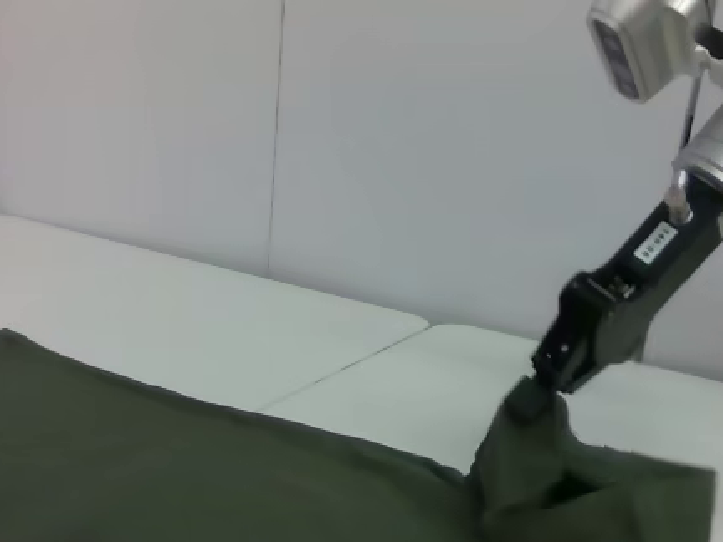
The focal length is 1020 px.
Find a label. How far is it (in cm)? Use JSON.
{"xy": [661, 238], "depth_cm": 47.6}
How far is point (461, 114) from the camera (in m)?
0.872
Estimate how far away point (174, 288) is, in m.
0.958
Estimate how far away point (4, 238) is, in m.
1.076
